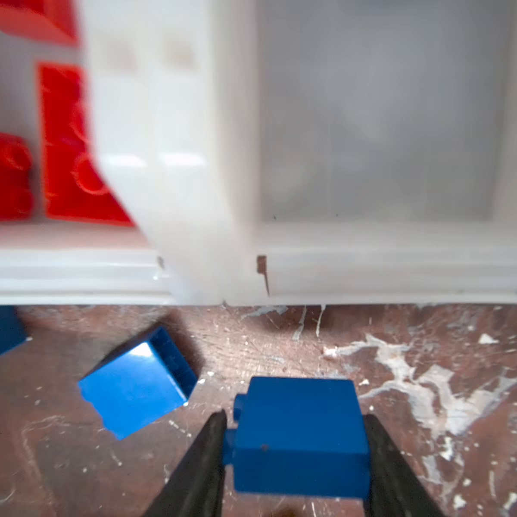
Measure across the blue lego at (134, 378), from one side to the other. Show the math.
True size ≈ 3.2 cm
Edge pixels: (119, 355), (160, 417)
Size in the image = sqrt((160 - 119)^2 + (417 - 355)^2) = 74 px
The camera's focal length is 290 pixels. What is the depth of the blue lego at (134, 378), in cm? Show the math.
Distance from the camera = focal length * true size / size in the image = 290 * 3.2 / 74 = 12.5 cm
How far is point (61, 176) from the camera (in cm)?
10.3
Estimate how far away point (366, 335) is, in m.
0.14
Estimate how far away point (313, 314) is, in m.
0.14
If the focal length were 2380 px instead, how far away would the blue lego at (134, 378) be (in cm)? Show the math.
Distance from the camera = focal length * true size / size in the image = 2380 * 3.2 / 74 = 102.9 cm
